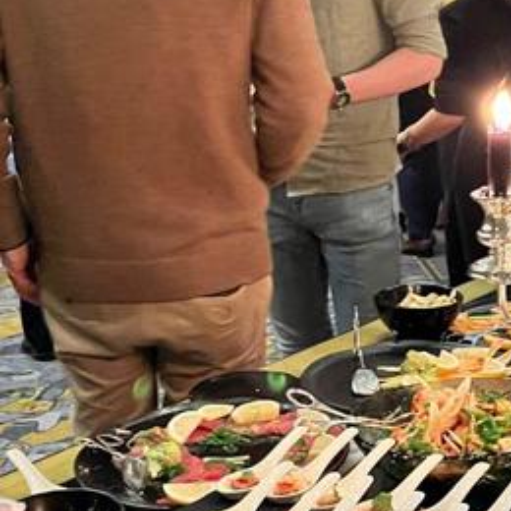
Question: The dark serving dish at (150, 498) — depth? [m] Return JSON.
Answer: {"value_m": 1.8}

